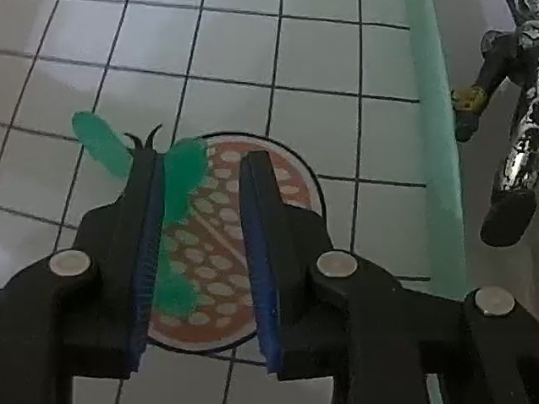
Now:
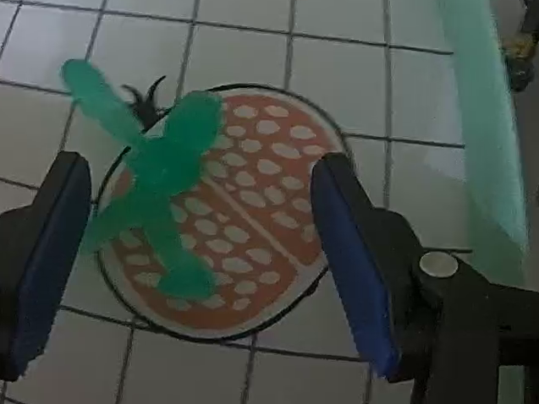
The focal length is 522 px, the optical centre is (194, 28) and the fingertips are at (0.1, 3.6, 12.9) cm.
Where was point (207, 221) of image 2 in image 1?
[196, 250]
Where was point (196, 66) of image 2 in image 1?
[189, 116]
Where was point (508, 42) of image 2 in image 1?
[461, 95]
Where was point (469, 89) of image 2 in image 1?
[430, 135]
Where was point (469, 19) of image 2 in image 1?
[430, 71]
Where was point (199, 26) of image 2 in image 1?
[192, 80]
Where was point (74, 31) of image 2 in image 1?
[82, 84]
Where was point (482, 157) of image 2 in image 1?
[438, 197]
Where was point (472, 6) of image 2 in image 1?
[432, 60]
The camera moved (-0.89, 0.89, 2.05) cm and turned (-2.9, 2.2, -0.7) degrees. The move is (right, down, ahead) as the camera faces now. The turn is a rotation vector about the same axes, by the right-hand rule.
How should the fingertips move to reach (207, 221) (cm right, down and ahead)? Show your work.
In image 1: (196, 250)
Lens distortion: noticeable, but triangulation still works here
Corrected for the turn = (196, 250) rotated by (2.9, -2.2, 0.7) degrees = (174, 219)
Disparity in x = 174 - 207 = -33 px
Pixels from centre = 174 - 194 = -20 px
Depth = (focal length × move right - pixels from centre × move ahead) / disparity = (522 × (-0.89) - (-20) × 2.05) / (-33) = (-464.58 - (-41)) / (-33) = -423.58 / (-33) = 12.8 cm
Right of the camera ≈ 0.3 cm
Down from the camera ≈ 5.0 cm
Offset = (right, down, depth) - fingertips = (0.3, 5.0, 12.8) - (0.1, 3.6, 12.9) = (0.2, 1.4, -0.1) cm
If I closed now, would that point be between the fingertips? maybe
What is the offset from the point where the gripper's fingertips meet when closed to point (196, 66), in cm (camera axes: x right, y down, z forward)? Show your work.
In image 1: (189, 116)
Lens distortion: small
Corrected for the turn = (189, 116) rotated by (2.9, -2.2, 0.7) degrees = (168, 89)
Disparity in x = 168 - 196 = -28 px
Pixels from centre = 168 - 194 = -26 px
Depth = (focal length × move right - pixels from centre × move ahead) / disparity = (522 × (-0.89) - (-26) × 2.05) / (-28) = (-464.58 - (-53.3)) / (-28) = -411.28 / (-28) = 14.7 cm
Right of the camera = (x - centre x) × depth / focal length = (196 - 194) × 14.7 / 522 = 0.1 cm
Down from the camera = (y - centre y) × depth / focal length = (66 - 28) × 14.7 / 522 = 1.1 cm
Offset = (right, down, depth) - fingertips = (0.1, 1.1, 14.7) - (0.1, 3.6, 12.9) = (0.0, -2.5, 1.8) cm
If I closed now, would that point be between the fingertips? no
